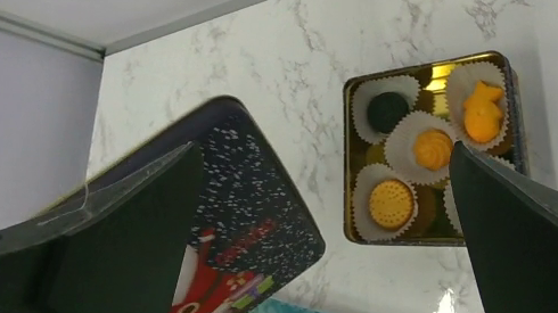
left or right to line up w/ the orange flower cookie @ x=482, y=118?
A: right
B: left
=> A
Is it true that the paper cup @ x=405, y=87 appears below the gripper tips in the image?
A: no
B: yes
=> A
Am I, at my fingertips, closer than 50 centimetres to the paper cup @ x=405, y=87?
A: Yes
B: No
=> A
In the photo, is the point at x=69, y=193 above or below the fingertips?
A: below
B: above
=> A
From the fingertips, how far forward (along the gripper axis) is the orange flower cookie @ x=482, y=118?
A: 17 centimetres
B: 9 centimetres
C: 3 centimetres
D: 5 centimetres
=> A
